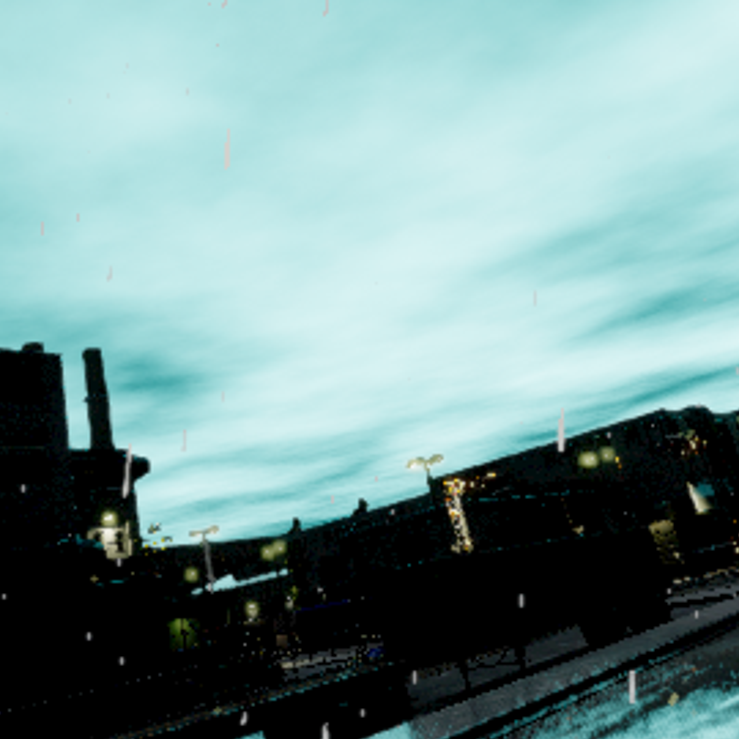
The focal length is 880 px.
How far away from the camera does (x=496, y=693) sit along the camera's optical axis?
24.8 metres

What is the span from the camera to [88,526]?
55175 mm

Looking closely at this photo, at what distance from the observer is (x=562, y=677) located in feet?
83.7

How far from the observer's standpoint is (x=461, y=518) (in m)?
57.5

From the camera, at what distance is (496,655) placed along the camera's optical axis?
39.2 meters

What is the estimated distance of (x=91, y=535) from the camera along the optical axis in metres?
55.2

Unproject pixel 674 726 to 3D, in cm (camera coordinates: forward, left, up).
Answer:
(1746, -510, -598)

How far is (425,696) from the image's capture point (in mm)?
31917

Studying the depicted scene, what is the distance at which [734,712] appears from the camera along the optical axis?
695 inches

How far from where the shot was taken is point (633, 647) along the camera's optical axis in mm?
29547
